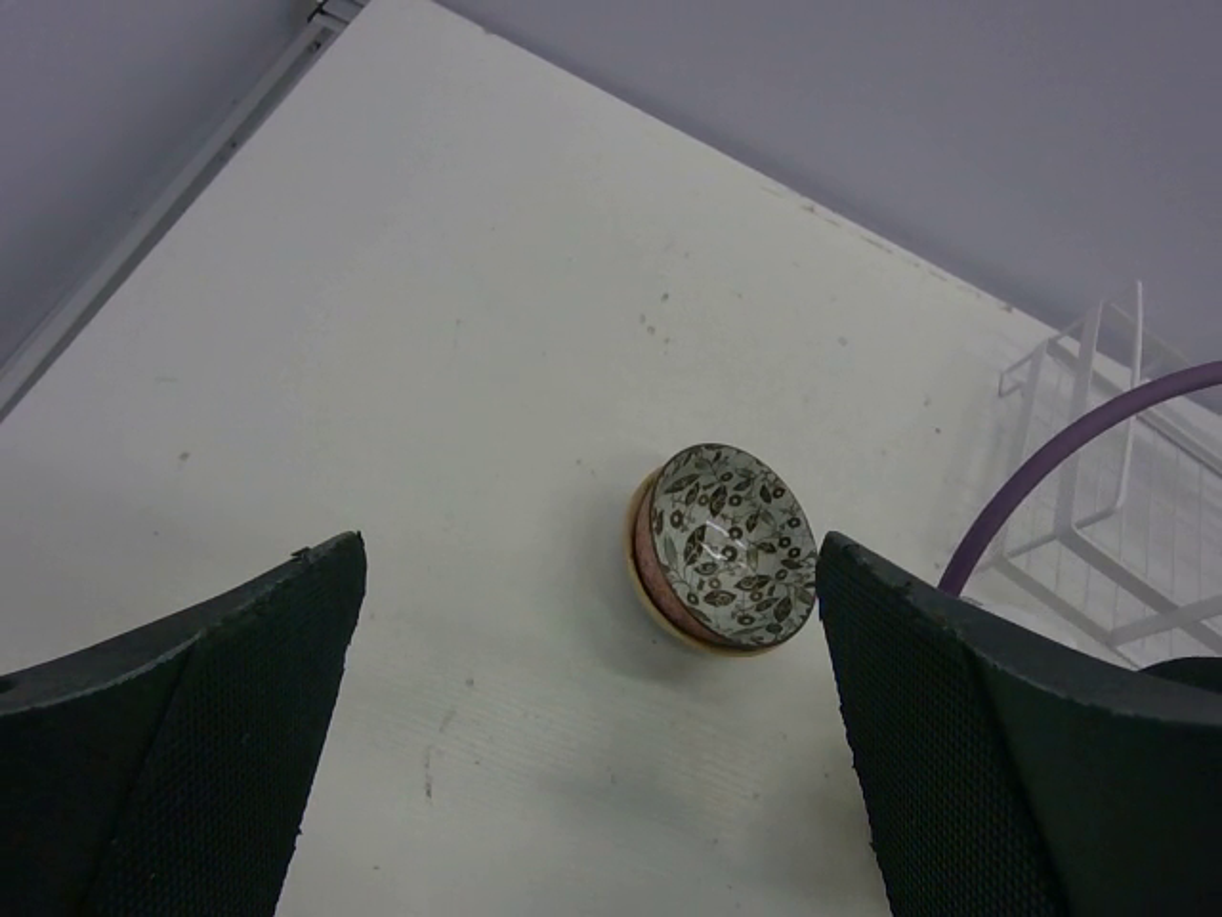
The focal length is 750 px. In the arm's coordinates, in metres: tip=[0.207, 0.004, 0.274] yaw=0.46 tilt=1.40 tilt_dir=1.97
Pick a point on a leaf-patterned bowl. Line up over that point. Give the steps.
Leaf-patterned bowl: at (722, 549)
Where the gripper would land: (410, 782)
Gap right in the image ≈ 0.168 m
Gap up in the image ≈ 0.140 m
Image right, in the arm's axes = (cos(yaw), sin(yaw)) = (cos(0.46), sin(0.46)) = (0.896, 0.444)
Image up, in the arm's axes = (-sin(yaw), cos(yaw)) = (-0.444, 0.896)
Move = gap right × image right + gap up × image up = 0.168 × (0.896, 0.444) + 0.140 × (-0.444, 0.896) = (0.088, 0.200) m
Goal = tip + move = (0.207, 0.004) + (0.088, 0.200) = (0.295, 0.204) m
Length of the move = √(0.088² + 0.200²) = 0.219 m
Lined up already (within 0.02 m)? 0.219 ≥ 0.02, so no
